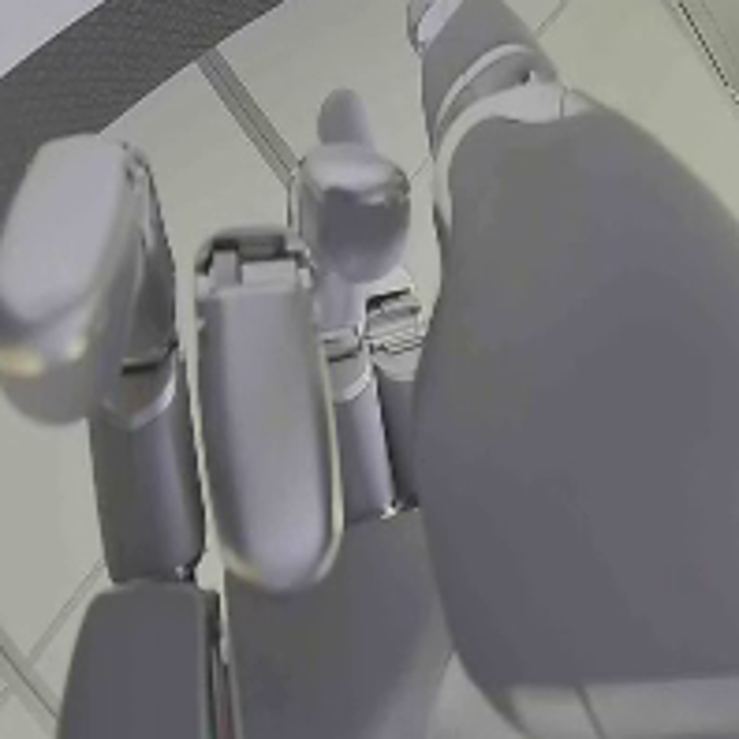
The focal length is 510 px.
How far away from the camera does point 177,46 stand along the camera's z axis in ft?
1.074

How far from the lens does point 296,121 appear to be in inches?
34.37

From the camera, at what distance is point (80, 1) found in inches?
8.03

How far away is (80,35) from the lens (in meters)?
0.231

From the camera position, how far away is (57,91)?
253mm

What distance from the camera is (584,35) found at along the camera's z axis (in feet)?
3.237

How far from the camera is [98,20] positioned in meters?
0.232
